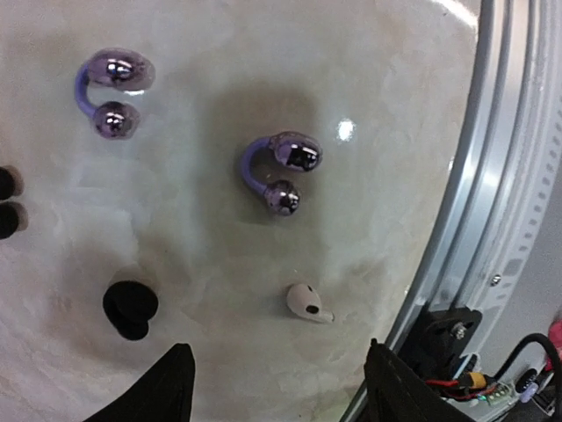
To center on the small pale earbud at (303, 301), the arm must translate right.
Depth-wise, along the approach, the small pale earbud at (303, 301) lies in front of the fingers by 3.5 cm.
